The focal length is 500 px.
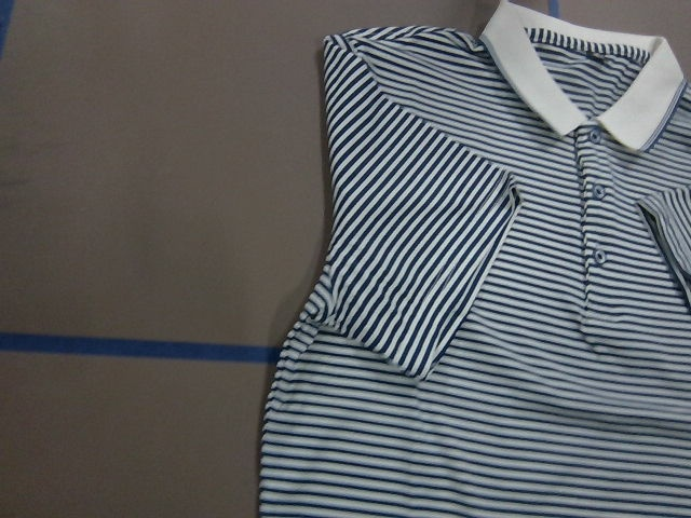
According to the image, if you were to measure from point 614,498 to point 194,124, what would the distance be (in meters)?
0.35

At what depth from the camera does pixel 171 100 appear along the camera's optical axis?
0.32 meters

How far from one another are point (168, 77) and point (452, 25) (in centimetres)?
22.2

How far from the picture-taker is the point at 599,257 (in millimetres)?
355

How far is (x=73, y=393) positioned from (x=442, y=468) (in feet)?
0.69

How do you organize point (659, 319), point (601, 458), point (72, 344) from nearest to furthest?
point (72, 344) → point (601, 458) → point (659, 319)

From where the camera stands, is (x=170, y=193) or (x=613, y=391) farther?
(x=613, y=391)

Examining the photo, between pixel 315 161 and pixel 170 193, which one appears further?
pixel 315 161

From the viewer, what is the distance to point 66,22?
1.055 ft

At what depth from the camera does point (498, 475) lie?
303 mm

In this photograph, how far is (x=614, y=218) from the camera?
369 millimetres

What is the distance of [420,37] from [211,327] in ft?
0.86

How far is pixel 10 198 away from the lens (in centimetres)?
28.6

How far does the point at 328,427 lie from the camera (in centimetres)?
28.9

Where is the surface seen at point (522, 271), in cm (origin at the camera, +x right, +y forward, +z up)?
(11.9, 34.0, -0.6)

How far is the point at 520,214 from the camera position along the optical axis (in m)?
0.36

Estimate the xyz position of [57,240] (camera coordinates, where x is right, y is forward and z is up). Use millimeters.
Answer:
(-164, 286, 12)

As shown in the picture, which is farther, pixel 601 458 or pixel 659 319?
pixel 659 319

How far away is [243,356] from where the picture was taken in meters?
0.29

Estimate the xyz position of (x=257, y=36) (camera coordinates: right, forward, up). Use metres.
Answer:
(-0.062, 0.351, 0.158)

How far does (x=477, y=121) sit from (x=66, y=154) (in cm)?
28.0

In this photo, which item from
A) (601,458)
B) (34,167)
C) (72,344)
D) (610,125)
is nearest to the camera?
(72,344)

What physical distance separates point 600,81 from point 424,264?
0.24 metres
